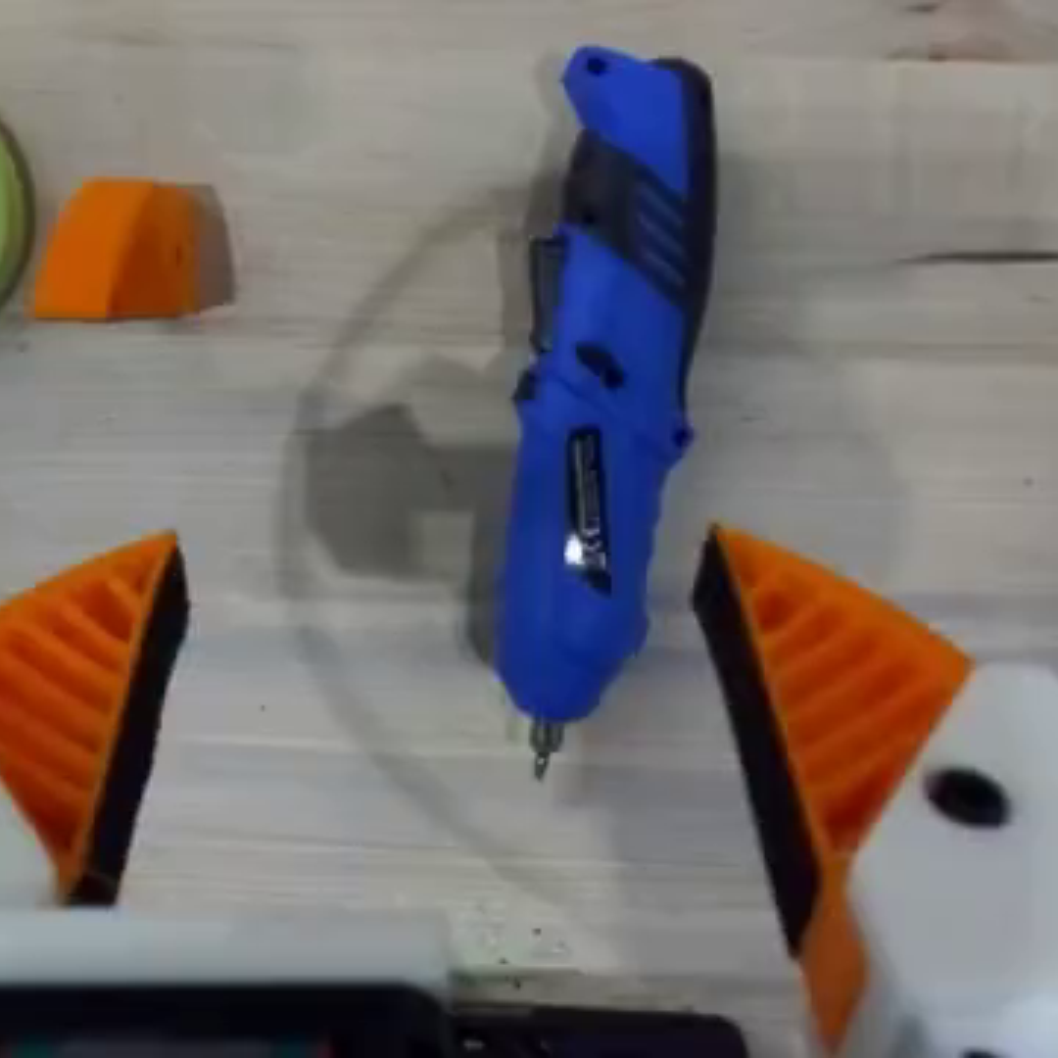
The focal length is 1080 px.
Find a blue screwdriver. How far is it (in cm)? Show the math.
Pixel: (624, 254)
Edge pixels: (573, 722), (640, 64)
Span in pixels = √((640 − 573)² + (722 − 64)²) = 661 px
Actual span ≈ 19.7 cm
Distance from the camera = focal length × actual span ÷ span in pixels = 1080 × 19.7 ÷ 661 = 32.2 cm
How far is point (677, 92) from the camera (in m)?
0.303
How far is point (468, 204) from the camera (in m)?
0.346
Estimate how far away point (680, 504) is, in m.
0.362
